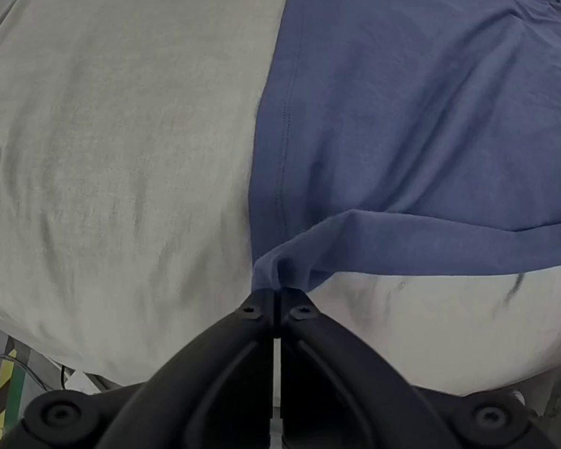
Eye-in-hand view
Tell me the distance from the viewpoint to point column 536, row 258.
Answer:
Approximately 15.1 centimeters.
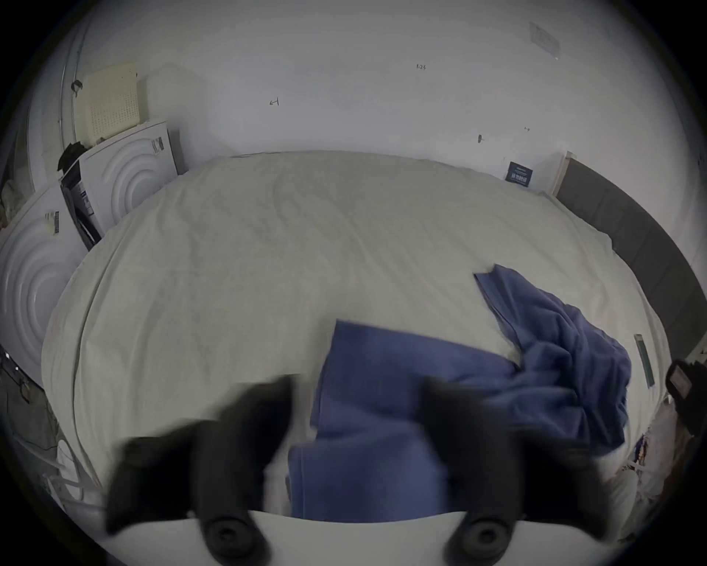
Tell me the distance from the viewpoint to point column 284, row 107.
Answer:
Approximately 70.1 centimeters.
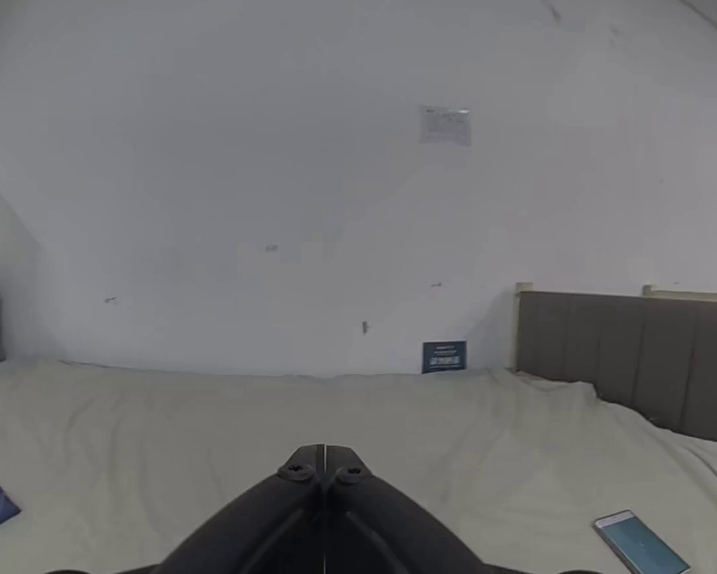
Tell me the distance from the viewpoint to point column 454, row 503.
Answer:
Approximately 51.8 centimeters.
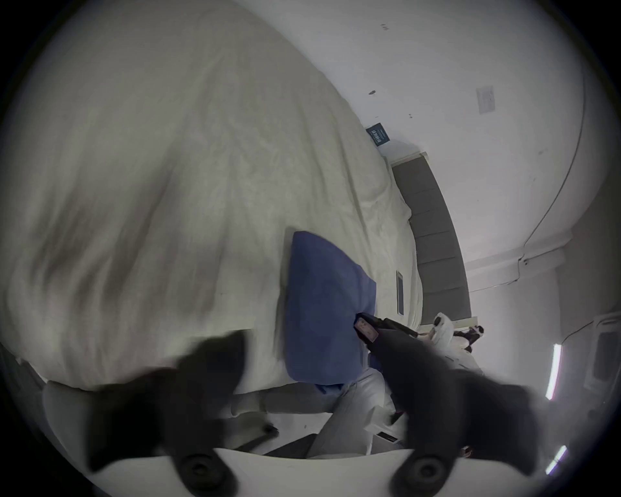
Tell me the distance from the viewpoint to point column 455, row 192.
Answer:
Approximately 146.1 centimeters.
